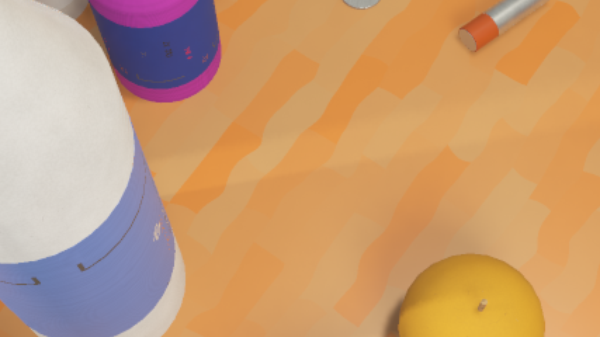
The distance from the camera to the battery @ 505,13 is 52.7 cm.
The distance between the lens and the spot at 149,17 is 45.1 cm.
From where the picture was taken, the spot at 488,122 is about 52.0 cm away.
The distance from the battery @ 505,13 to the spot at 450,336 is 18.2 cm.
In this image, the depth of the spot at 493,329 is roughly 42.4 cm.
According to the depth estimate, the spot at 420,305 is 43.6 cm from the camera.
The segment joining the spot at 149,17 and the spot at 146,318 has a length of 12.7 cm.
